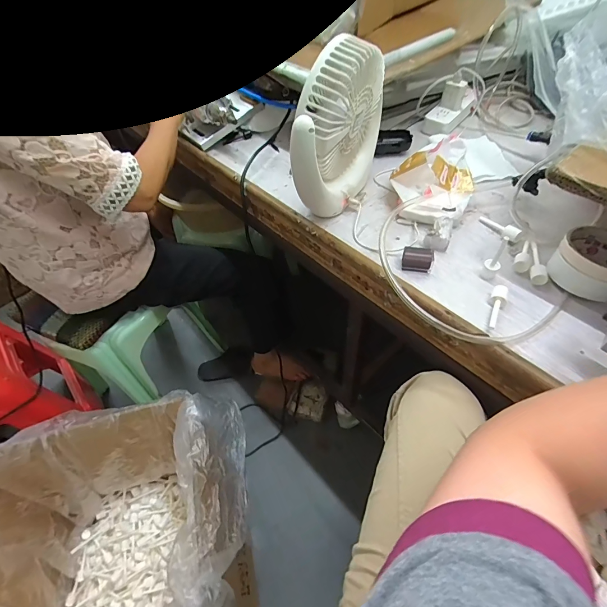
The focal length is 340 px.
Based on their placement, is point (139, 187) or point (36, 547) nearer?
point (139, 187)

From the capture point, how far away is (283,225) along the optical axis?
577mm

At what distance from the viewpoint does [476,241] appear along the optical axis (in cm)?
50.6

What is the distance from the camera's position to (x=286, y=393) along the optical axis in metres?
1.080

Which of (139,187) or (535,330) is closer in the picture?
(535,330)

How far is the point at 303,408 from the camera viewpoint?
1053mm

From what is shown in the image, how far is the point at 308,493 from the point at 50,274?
0.795 m

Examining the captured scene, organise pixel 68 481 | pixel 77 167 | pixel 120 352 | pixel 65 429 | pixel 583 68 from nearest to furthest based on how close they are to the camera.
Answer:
pixel 583 68, pixel 77 167, pixel 65 429, pixel 68 481, pixel 120 352

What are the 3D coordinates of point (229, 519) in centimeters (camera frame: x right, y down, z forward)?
(-11.9, 34.9, 55.5)

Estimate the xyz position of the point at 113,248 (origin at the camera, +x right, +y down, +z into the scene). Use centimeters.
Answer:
(-36.3, -10.6, 65.8)

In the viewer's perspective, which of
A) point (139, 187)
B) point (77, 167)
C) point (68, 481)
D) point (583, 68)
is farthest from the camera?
point (68, 481)

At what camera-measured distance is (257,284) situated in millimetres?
845

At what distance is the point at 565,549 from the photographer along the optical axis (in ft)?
0.498

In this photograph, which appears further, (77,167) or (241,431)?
(241,431)

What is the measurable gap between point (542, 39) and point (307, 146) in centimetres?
57.8

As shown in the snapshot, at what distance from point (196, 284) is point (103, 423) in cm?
33.0

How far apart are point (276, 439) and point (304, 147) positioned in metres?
0.892

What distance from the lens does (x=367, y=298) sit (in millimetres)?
505

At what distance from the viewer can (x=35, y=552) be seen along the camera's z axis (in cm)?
65.8

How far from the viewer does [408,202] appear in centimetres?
50.6

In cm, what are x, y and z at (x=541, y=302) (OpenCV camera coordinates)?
(29.7, -0.2, 42.8)

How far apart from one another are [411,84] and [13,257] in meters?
0.847

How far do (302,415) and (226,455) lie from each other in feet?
1.355
